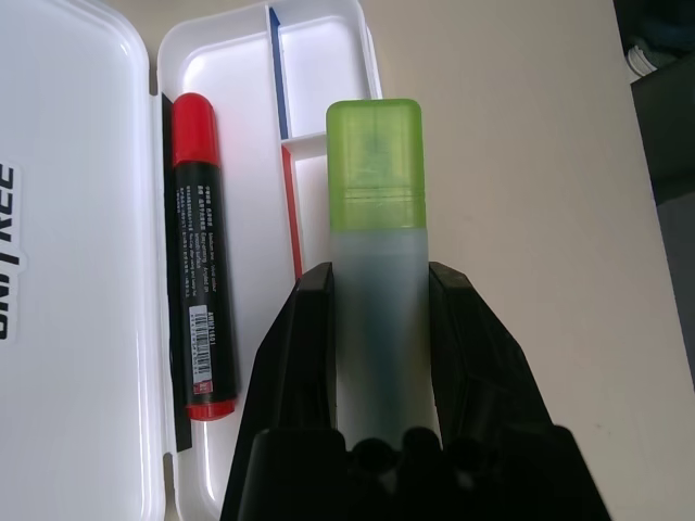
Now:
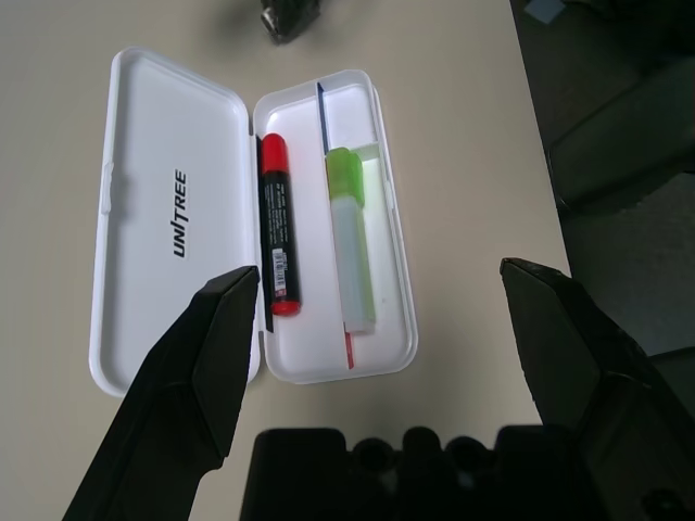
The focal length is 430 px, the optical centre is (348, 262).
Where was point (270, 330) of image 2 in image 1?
[186, 446]
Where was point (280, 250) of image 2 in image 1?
[203, 308]
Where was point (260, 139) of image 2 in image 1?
[169, 102]
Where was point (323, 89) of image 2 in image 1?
[278, 21]
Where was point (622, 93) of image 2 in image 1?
[673, 59]
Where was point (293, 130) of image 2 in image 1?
[228, 90]
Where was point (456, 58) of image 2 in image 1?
out of view
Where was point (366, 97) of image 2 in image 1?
[352, 40]
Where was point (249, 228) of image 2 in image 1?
[148, 263]
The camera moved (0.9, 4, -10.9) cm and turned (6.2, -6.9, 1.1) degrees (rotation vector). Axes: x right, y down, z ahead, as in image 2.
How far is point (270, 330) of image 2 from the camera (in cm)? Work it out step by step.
Same point in image 1: (186, 446)
Lens distortion: small
With the camera's turn undone = (186, 446) rotated by (-6.2, 6.9, -1.1) degrees = (240, 498)
Parallax in y = 498 - 330 = 168 px
Pixels from centre = 498 - 262 = 236 px
Depth = (focal length × move down - pixels from centre × move ahead) / parallax = (430 × 4 - 236 × (-10.9)) / 168 = (1720 - (-2572.4)) / 168 = 4292.4 / 168 = 25.5 cm
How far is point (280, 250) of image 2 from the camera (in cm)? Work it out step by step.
Same point in image 1: (203, 308)
Lens distortion: small
With the camera's turn undone = (203, 308) rotated by (-6.2, 6.9, -1.1) degrees = (258, 356)
Parallax in y = 356 - 250 = 106 px
Pixels from centre = 356 - 262 = 94 px
Depth = (focal length × move down - pixels from centre × move ahead) / parallax = (430 × 4 - 94 × (-10.9)) / 106 = (1720 - (-1024.6)) / 106 = 2744.6 / 106 = 25.9 cm
